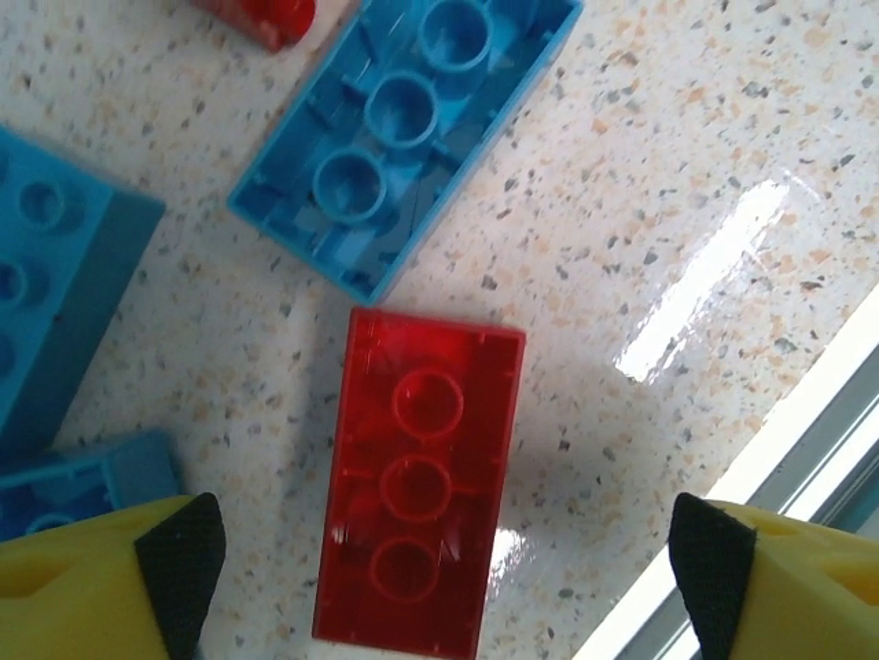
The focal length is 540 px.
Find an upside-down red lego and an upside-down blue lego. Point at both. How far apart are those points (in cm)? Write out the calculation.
Upside-down red lego: pixel (418, 495), depth ~ 10.1 cm
Upside-down blue lego: pixel (400, 138), depth ~ 10.8 cm
Gap in the image plane ~ 7.0 cm
Depth gap = 10.8 - 10.1 = 0.7 cm
Total distance = sqrt(gap in the image plane**2 + depth gap**2) = sqrt(7.0**2 + 0.7**2) = 7.0 cm
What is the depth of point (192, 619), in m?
0.086
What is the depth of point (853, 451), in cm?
13.5
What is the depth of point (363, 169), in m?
0.104
